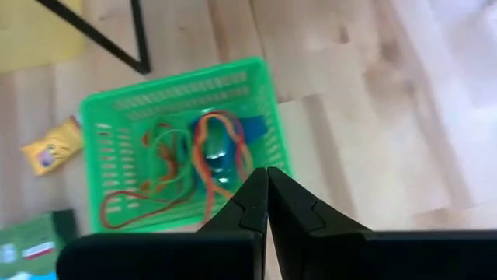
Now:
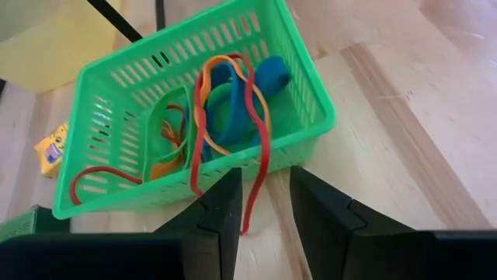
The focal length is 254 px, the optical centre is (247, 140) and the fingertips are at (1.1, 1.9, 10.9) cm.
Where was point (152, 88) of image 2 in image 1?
[144, 109]
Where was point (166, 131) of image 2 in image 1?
[160, 149]
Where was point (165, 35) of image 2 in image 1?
[168, 82]
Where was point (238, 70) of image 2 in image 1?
[231, 129]
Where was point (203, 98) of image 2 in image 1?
[201, 143]
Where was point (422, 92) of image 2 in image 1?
[351, 145]
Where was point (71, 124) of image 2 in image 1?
[85, 152]
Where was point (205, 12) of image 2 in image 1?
[204, 71]
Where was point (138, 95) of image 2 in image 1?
[131, 114]
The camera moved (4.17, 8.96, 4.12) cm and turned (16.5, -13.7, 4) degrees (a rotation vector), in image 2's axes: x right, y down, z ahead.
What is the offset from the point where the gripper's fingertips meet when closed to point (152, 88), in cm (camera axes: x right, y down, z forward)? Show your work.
In image 1: (144, 109)
Lens distortion: small
Without the rotation = (144, 109) rotated by (-16.5, 13.7, -4) degrees = (210, 187)
Parallax in y = 187 − 88 = 99 px
Pixels from centre = 187 − 140 = 47 px
Depth = (focal length × move down − pixels from centre × move ahead) / parallax = (254 × 8.96 − 47 × 4.12) / 99 = (2275.84 − 193.64) / 99 = 2082.2 / 99 = 21.0 cm
Right of the camera = (x − centre x) × depth / focal length = (152 − 247) × 21.0 / 254 = -7.9 cm
Down from the camera = (y − centre y) × depth / focal length = (88 − 140) × 21.0 / 254 = -4.3 cm
Offset = (right, down, depth) − fingertips = (-7.9, -4.3, 21.0) − (1.1, 1.9, 10.9) = (-9.0, -6.2, 10.1) cm
Is that point where the fingertips would close? no
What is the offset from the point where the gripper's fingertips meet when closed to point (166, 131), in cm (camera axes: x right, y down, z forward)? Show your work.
In image 1: (160, 149)
Lens distortion: small
Without the rotation = (160, 149) rotated by (-16.5, 13.7, -4) degrees = (225, 227)
Parallax in y = 227 − 131 = 96 px
Pixels from centre = 227 − 140 = 87 px
Depth = (focal length × move down − pixels from centre × move ahead) / parallax = (254 × 8.96 − 87 × 4.12) / 96 = (2275.84 − 358.44) / 96 = 1917.4 / 96 = 20.0 cm
Right of the camera = (x − centre x) × depth / focal length = (166 − 247) × 20.0 / 254 = -6.4 cm
Down from the camera = (y − centre y) × depth / focal length = (131 − 140) × 20.0 / 254 = -0.7 cm
Offset = (right, down, depth) − fingertips = (-6.4, -0.7, 20.0) − (1.1, 1.9, 10.9) = (-7.5, -2.6, 9.1) cm
Is that point where the fingertips would close? no
